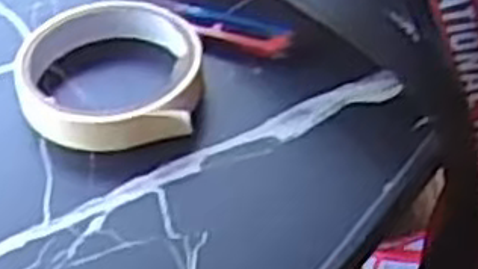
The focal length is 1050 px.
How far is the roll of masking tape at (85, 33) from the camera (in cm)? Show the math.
Opposite edges: (13, 75), (203, 75)
True span ≈ 9.2 cm
Apparent span = 203 − 13 = 190 px
Distance = focal length × true span ÷ apparent span = 1050 × 9.2 ÷ 190 = 50.8 cm
